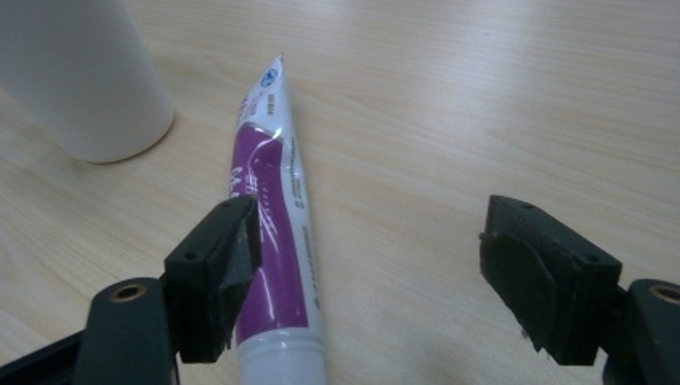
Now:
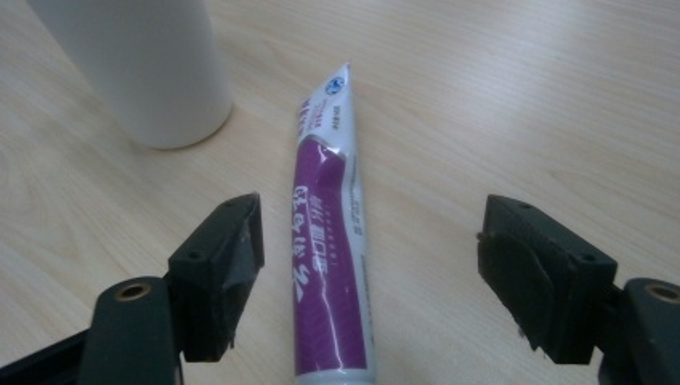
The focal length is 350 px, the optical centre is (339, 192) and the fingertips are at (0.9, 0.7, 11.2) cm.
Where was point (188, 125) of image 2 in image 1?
[127, 134]
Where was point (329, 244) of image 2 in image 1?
[265, 216]
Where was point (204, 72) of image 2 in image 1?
[136, 79]
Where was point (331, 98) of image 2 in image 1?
[266, 89]
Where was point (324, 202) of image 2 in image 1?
[260, 180]
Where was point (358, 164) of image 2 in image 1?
[298, 146]
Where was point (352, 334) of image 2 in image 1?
[289, 296]
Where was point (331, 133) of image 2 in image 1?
[266, 119]
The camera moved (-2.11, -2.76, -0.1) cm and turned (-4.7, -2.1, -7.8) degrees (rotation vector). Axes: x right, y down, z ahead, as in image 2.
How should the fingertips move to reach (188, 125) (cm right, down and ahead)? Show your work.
In image 1: (127, 134)
Lens distortion: small
With the camera's turn undone = (127, 134) rotated by (4.7, 2.1, 7.8) degrees = (152, 78)
Disparity in y = 78 − 125 = -47 px
Pixels from centre = 78 − 192 = -114 px
Depth = (focal length × move down − pixels from centre × move ahead) / disparity = (350 × (-2.76) − (-114) × (-0.1)) / (-47) = (-966 − 11.4) / (-47) = -977.4 / (-47) = 20.8 cm
Right of the camera = (x − centre x) × depth / focal length = (188 − 339) × 20.8 / 350 = -9.0 cm
Down from the camera = (y − centre y) × depth / focal length = (125 − 192) × 20.8 / 350 = -4.0 cm
From the fingertips = (right, down, depth) − fingertips = (-9.0, -4.0, 20.8) − (0.9, 0.7, 11.2) = (-9.9, -4.7, 9.6) cm
Would the fingertips close on that exact spot? no
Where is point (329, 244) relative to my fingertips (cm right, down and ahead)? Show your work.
In image 1: (265, 216)
Lens distortion: small
With the camera's turn undone = (265, 216) rotated by (4.7, 2.1, 7.8) degrees = (278, 178)
Disparity in y = 178 − 244 = -66 px
Pixels from centre = 178 − 192 = -14 px
Depth = (focal length × move down − pixels from centre × move ahead) / disparity = (350 × (-2.76) − (-14) × (-0.1)) / (-66) = (-966 − 1.4) / (-66) = -967.4 / (-66) = 14.7 cm
Right of the camera = (x − centre x) × depth / focal length = (329 − 339) × 14.7 / 350 = -0.4 cm
Down from the camera = (y − centre y) × depth / focal length = (244 − 192) × 14.7 / 350 = 2.2 cm
From the fingertips = (right, down, depth) − fingertips = (-0.4, 2.2, 14.7) − (0.9, 0.7, 11.2) = (-1.3, 1.5, 3.5) cm
Would the fingertips close on that exact spot? no
